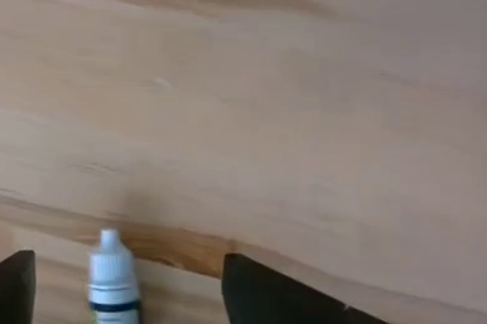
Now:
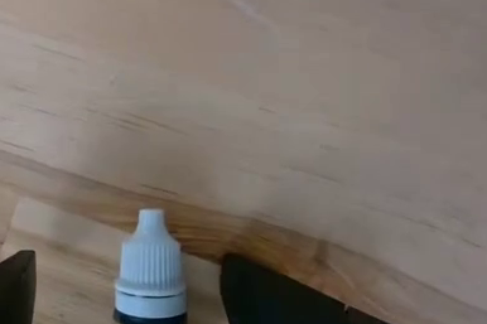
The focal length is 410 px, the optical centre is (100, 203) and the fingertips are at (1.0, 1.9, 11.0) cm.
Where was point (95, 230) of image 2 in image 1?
[69, 246]
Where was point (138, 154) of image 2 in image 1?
[97, 190]
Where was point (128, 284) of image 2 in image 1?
[96, 282]
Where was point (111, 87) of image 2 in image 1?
[75, 146]
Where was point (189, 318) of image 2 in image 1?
[143, 303]
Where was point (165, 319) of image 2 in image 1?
[124, 304]
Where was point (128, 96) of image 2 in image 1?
[86, 151]
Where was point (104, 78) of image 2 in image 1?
[69, 140]
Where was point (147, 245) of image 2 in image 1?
[108, 254]
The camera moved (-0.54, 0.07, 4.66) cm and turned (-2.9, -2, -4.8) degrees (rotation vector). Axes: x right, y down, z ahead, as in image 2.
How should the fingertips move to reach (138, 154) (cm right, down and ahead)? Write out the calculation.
In image 1: (97, 190)
Lens distortion: small
With the camera's turn undone = (97, 190) rotated by (2.9, 2, 4.8) degrees = (113, 170)
Parallax in x = 113 - 138 = -25 px
Pixels from centre = 113 - 100 = 13 px
Depth = (focal length * move right - pixels from centre * move ahead) / parallax = (410 * (-0.54) - 13 * 4.66) / (-25) = (-221.4 - 60.58) / (-25) = -281.98 / (-25) = 11.3 cm
Right of the camera = (x - centre x) * depth / focal length = (138 - 100) * 11.3 / 410 = 1.0 cm
Down from the camera = (y - centre y) * depth / focal length = (154 - 203) * 11.3 / 410 = -1.4 cm
From the fingertips = (right, down, depth) - fingertips = (1.0, -1.4, 11.3) - (1.0, 1.9, 11.0) = (0.0, -3.3, 0.3) cm
Is that point where the fingertips would close? no
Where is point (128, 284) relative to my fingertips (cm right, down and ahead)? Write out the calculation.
In image 1: (96, 282)
Lens distortion: small
With the camera's turn undone = (96, 282) rotated by (2.9, 2, 4.8) degrees = (105, 261)
Parallax in x = 105 - 128 = -23 px
Pixels from centre = 105 - 100 = 5 px
Depth = (focal length * move right - pixels from centre * move ahead) / parallax = (410 * (-0.54) - 5 * 4.66) / (-23) = (-221.4 - 23.3) / (-23) = -244.7 / (-23) = 10.6 cm
Right of the camera = (x - centre x) * depth / focal length = (128 - 100) * 10.6 / 410 = 0.7 cm
Down from the camera = (y - centre y) * depth / focal length = (284 - 203) * 10.6 / 410 = 2.1 cm
From the fingertips = (right, down, depth) - fingertips = (0.7, 2.1, 10.6) - (1.0, 1.9, 11.0) = (-0.3, 0.2, -0.4) cm
Is that point where the fingertips would close? yes
